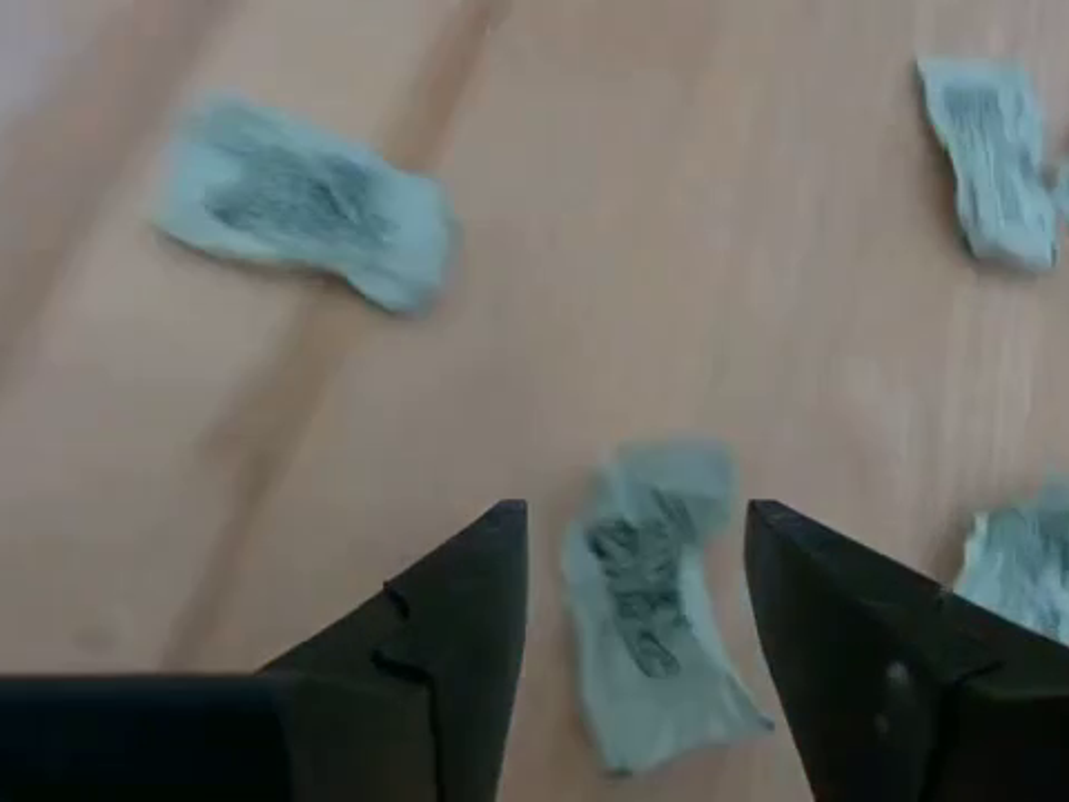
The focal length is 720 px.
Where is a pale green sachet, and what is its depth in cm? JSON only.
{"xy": [667, 702], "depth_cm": 12.2}
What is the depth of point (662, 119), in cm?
15.7
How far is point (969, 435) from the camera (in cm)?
15.1
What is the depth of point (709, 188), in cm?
15.5
